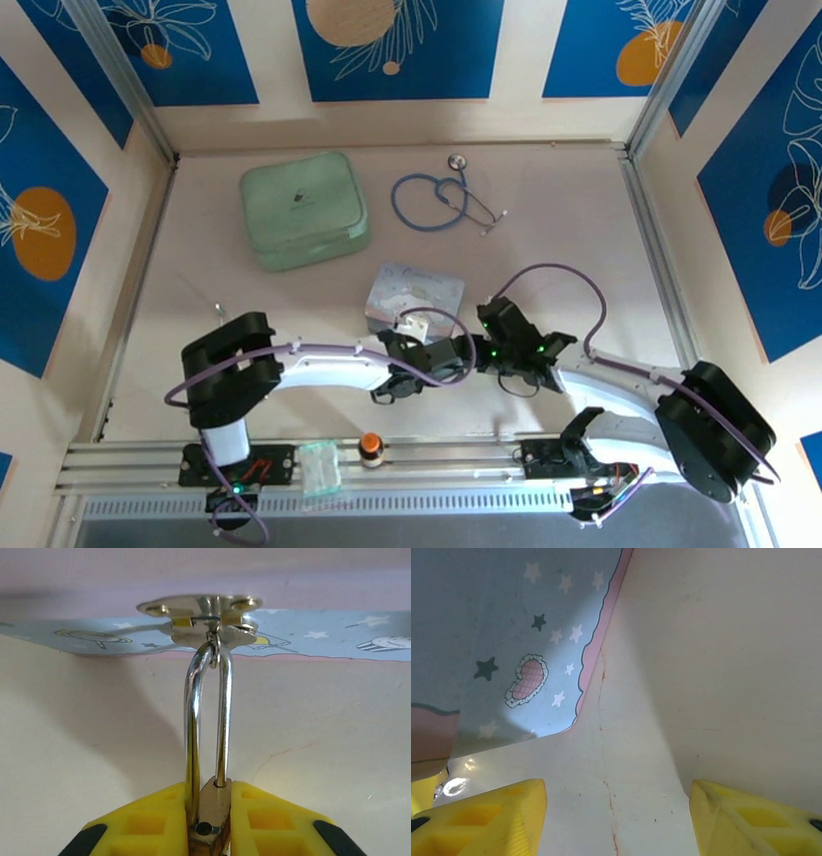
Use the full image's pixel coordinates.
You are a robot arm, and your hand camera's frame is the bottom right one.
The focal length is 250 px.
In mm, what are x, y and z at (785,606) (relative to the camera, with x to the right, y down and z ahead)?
(52, -30, 77)

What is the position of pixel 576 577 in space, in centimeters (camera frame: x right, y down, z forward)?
(-1.2, -3.9, 7.8)

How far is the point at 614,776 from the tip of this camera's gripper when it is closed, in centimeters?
1.6

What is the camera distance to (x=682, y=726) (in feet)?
0.310

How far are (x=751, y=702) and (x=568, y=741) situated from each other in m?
0.079

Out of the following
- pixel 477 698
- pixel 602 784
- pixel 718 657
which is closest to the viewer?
pixel 477 698

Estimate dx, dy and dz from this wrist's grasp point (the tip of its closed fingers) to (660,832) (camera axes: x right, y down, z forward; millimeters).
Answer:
(17, 19, 8)

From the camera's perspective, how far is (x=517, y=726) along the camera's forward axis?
0.083 meters

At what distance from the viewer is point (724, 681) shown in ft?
0.284

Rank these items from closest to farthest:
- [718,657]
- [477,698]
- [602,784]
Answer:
1. [477,698]
2. [718,657]
3. [602,784]

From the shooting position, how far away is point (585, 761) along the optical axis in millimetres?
116

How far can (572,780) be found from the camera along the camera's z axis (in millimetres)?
121

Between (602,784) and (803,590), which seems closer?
(803,590)

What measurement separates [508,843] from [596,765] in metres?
0.053

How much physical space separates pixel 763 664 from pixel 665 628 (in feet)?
0.117

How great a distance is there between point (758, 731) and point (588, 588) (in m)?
0.074

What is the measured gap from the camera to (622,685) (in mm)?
105

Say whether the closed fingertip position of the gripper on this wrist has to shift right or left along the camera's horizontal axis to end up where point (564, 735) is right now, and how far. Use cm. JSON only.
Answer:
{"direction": "left", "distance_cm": 2.6}

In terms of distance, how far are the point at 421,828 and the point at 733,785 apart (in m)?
0.092

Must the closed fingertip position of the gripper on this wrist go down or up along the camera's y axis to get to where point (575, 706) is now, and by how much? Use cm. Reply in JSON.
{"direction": "up", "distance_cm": 3.2}

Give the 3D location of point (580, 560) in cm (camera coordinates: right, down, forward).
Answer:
(-1.1, -4.3, 7.6)

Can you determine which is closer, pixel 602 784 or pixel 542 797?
pixel 542 797

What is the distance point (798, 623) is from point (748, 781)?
2.07 inches

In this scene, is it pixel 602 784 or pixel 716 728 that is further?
pixel 602 784

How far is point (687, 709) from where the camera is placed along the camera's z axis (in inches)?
3.67

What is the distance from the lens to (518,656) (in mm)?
71

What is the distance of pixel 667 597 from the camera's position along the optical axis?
9.3 cm
